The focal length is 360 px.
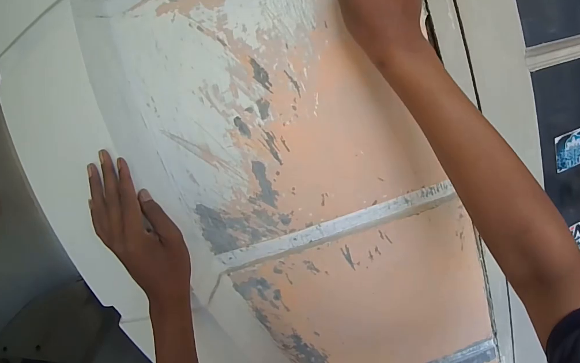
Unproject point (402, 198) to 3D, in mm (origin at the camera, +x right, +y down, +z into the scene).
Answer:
(131, 20, 401)

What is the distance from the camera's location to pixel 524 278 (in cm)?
22.5

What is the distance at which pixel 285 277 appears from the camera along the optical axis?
43.8 centimetres

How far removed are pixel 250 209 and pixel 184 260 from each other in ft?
0.33

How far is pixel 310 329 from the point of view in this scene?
1.571 feet

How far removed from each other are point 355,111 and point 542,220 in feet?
0.69

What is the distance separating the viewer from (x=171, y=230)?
1.086 feet

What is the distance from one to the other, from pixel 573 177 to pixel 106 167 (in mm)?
587

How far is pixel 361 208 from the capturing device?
39.7 centimetres

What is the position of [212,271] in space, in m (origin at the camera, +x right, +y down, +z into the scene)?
(-0.100, 0.108, 0.422)

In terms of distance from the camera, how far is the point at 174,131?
1.225 ft

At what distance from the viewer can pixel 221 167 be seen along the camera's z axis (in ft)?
1.26

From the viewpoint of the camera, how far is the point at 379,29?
0.865ft

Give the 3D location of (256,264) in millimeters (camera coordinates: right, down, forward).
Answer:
(-45, 103, 437)

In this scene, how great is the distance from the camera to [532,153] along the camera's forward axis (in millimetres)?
356
